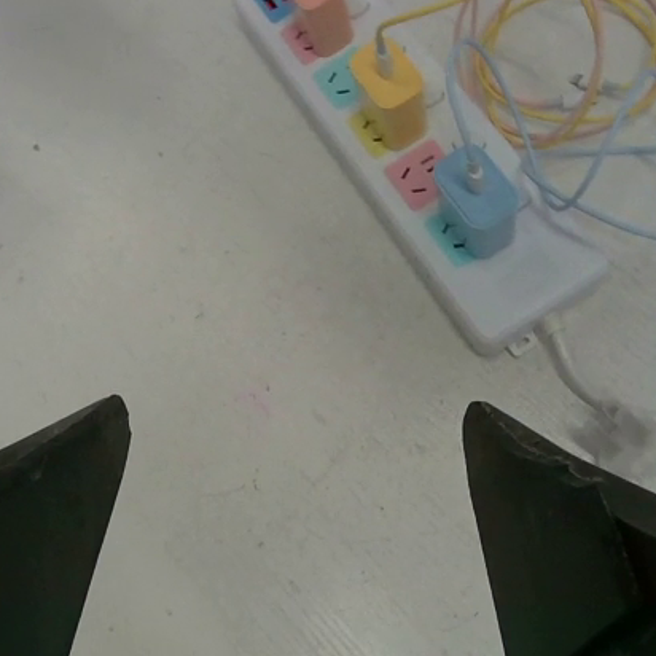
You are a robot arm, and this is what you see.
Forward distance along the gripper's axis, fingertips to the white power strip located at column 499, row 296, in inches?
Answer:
Still 5.7 inches.
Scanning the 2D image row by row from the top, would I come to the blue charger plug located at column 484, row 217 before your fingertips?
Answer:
Yes.
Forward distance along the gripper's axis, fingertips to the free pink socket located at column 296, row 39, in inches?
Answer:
Still 12.6 inches.
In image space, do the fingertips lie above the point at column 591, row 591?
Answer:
Yes.
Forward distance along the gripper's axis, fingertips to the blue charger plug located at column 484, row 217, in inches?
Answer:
Still 5.9 inches.
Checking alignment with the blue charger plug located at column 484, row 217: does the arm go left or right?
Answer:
Right.
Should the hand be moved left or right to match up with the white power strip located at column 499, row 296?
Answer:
I'd say right.
